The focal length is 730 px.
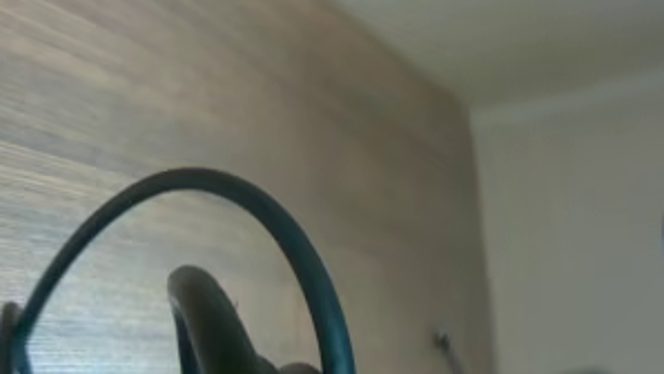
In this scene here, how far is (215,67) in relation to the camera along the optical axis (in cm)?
54.5

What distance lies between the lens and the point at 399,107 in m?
0.83

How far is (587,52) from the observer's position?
2.864 feet

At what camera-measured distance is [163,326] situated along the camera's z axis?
1.459 ft

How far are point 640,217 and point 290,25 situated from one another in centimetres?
51.4

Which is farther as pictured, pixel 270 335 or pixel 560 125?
pixel 560 125

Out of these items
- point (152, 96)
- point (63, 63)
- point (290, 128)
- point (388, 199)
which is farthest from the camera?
point (388, 199)

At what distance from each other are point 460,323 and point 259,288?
39.5cm

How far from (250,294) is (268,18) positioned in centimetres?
24.1

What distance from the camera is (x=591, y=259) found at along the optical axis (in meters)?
0.92

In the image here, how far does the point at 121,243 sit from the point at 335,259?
0.824 feet

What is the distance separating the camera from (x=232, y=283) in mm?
512

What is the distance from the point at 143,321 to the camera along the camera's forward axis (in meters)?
0.43

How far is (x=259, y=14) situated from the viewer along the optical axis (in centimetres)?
61.2

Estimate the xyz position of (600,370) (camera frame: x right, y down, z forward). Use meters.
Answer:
(0.332, 0.228, 0.885)

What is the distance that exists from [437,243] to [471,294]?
108mm

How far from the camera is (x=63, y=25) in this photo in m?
0.43

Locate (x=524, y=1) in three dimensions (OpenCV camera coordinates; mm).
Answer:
(194, -186, 754)

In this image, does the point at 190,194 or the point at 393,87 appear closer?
the point at 190,194

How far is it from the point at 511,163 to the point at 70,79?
0.70 metres

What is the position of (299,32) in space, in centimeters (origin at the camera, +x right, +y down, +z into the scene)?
(-3.0, -13.8, 66.5)

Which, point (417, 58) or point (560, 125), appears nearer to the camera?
point (417, 58)

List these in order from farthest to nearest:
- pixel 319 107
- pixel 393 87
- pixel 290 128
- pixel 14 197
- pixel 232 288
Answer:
pixel 393 87, pixel 319 107, pixel 290 128, pixel 232 288, pixel 14 197
